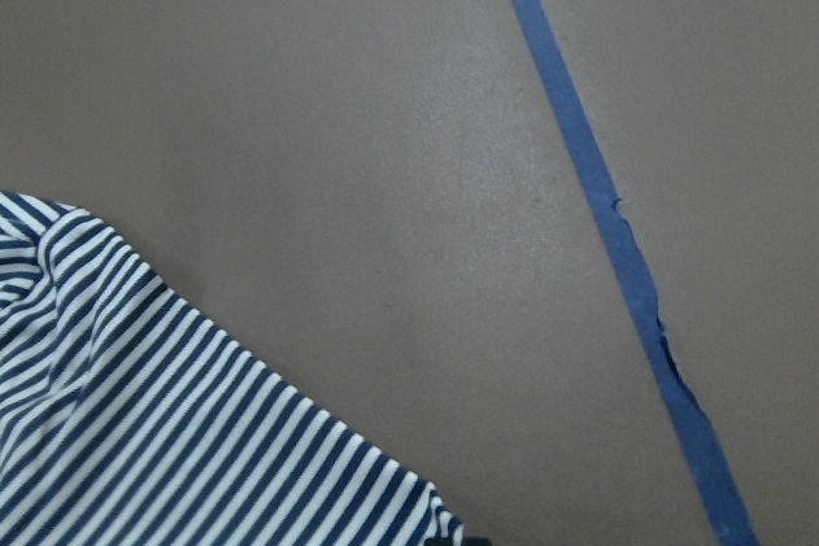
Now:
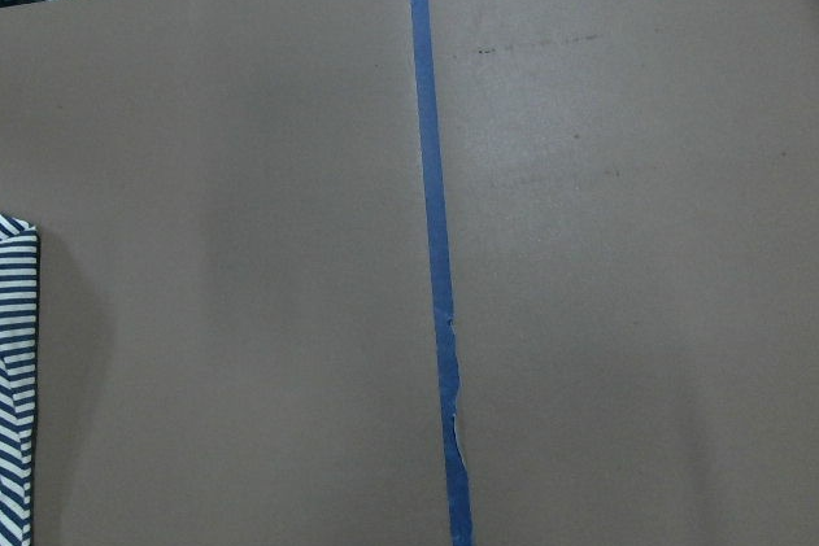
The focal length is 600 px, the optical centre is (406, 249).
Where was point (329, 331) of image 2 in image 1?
[433, 250]
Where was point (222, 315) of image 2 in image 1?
[266, 256]
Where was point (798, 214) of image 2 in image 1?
out of view
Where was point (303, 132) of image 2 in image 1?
[342, 9]
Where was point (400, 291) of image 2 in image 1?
[528, 177]
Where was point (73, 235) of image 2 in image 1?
[30, 188]
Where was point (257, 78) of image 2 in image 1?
out of view
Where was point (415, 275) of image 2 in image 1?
[546, 153]
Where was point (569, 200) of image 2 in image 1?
[736, 24]
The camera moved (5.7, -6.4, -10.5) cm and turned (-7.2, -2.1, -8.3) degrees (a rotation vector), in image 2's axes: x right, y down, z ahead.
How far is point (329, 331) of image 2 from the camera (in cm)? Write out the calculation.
Match in image 1: (433, 250)
Lens distortion: small
With the camera's turn undone = (433, 250) rotated by (7.2, 2.1, 8.3) degrees = (460, 180)
Disparity in y = 180 − 331 = -151 px
Pixels from centre = 180 − 249 = -69 px
Depth = (focal length × move down − pixels from centre × move ahead) ÷ disparity = (600 × (-6.4) − (-69) × (-10.5)) ÷ (-151) = (-3840 − 724.5) ÷ (-151) = -4564.5 ÷ (-151) = 30.2 cm
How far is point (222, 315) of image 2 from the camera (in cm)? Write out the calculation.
Match in image 1: (266, 256)
Lens distortion: small
With the camera's turn undone = (266, 256) rotated by (7.2, 2.1, 8.3) degrees = (294, 162)
Disparity in y = 162 − 315 = -153 px
Pixels from centre = 162 − 249 = -87 px
Depth = (focal length × move down − pixels from centre × move ahead) ÷ disparity = (600 × (-6.4) − (-87) × (-10.5)) ÷ (-153) = (-3840 − 913.5) ÷ (-153) = -4753.5 ÷ (-153) = 31.1 cm
